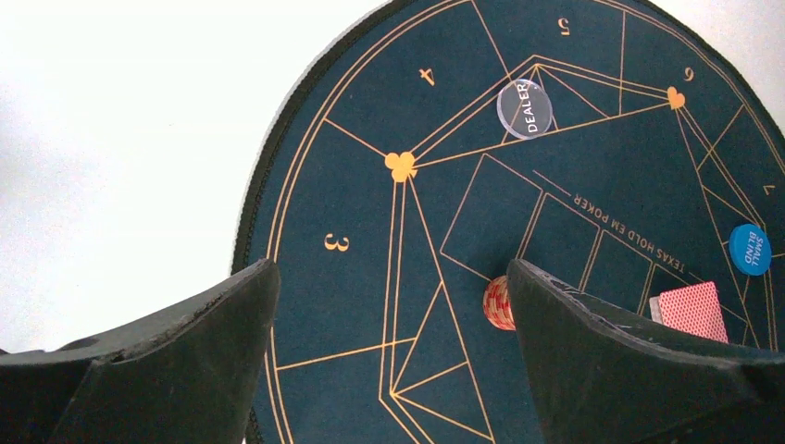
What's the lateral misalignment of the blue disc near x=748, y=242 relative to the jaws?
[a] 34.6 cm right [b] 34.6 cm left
[a]
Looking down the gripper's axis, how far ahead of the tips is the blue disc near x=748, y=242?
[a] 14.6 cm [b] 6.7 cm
[a]
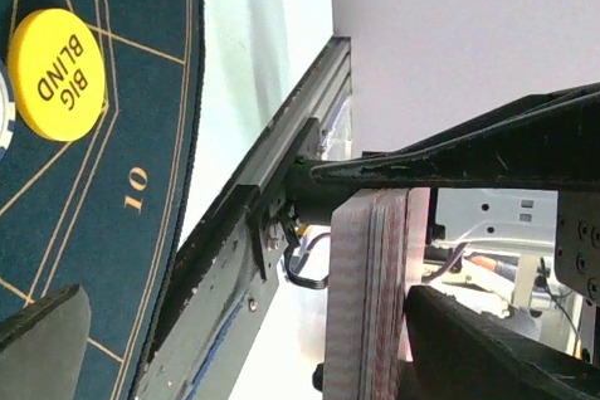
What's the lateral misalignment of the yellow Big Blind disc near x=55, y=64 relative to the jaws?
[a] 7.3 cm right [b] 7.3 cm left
[b]
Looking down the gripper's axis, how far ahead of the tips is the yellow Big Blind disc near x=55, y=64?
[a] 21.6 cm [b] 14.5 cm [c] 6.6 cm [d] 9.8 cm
[d]
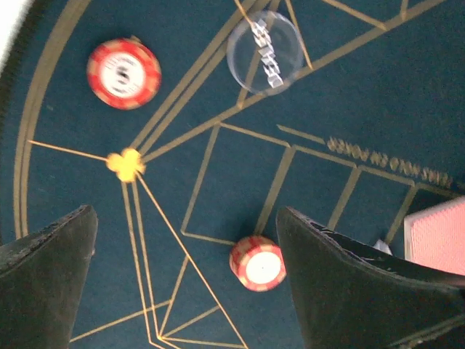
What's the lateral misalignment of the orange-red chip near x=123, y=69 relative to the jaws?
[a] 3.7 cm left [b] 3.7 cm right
[a]
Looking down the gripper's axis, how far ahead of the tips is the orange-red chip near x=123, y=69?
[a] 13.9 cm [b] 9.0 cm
[b]
